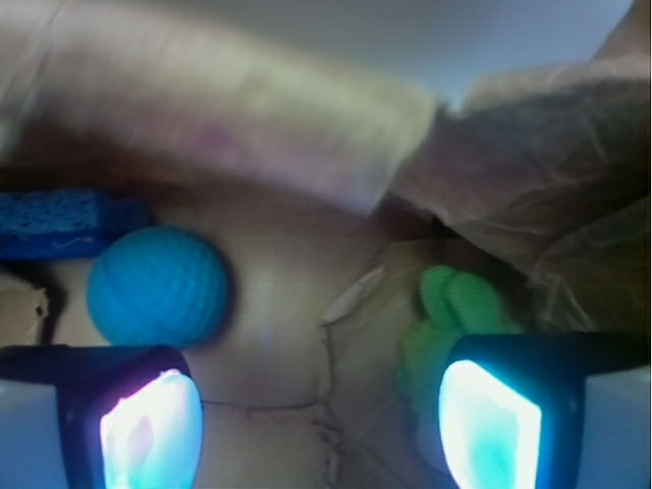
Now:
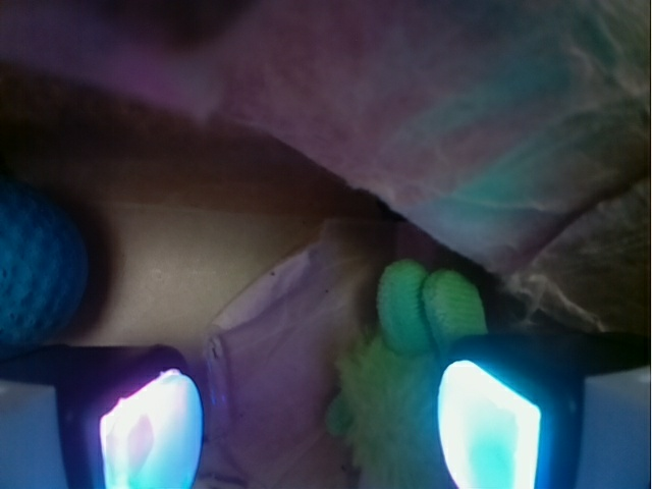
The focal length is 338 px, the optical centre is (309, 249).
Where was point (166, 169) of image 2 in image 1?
[271, 209]
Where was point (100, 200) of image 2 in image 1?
[226, 235]
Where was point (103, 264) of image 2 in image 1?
[231, 281]
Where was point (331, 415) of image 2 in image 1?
[405, 387]
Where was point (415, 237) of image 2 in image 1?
[461, 247]
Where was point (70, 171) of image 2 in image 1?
[203, 215]
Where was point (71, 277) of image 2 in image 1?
[224, 291]
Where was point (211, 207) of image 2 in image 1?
[305, 234]
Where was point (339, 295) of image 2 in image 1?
[405, 295]
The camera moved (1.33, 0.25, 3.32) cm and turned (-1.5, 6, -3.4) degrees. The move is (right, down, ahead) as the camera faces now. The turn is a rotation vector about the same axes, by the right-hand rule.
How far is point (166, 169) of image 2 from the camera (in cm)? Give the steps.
Same point in image 1: (271, 209)
Lens distortion: small
Corrected for the turn = (271, 209) rotated by (1.5, -6, 3.4) degrees = (237, 196)
Parallax in x = 237 − 166 = 71 px
Pixels from centre = 237 − 309 = -72 px
Depth = (focal length × move right − pixels from centre × move ahead) ÷ parallax = (338 × 1.33 − (-72) × 3.32) ÷ 71 = (449.54 − (-239.04)) ÷ 71 = 688.58 ÷ 71 = 9.7 cm
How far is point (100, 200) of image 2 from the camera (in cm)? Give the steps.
Same point in image 1: (226, 235)
Lens distortion: too large to triangulate
Depth ≈ 8.9 cm
